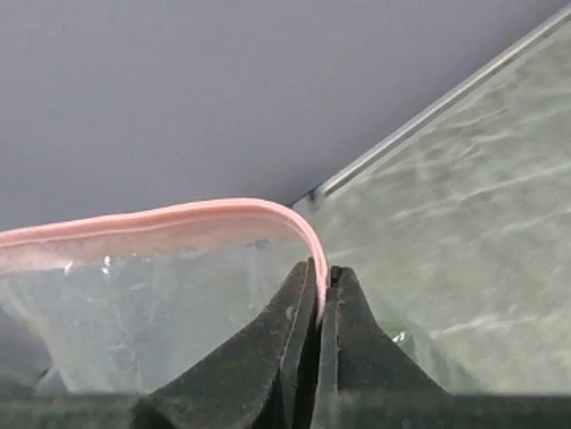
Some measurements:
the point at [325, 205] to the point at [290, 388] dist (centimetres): 54.2
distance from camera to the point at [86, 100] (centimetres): 57.6
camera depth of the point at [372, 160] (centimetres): 61.0
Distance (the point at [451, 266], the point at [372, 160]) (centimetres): 17.0
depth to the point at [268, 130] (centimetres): 61.3
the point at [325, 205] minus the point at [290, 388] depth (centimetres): 54.0
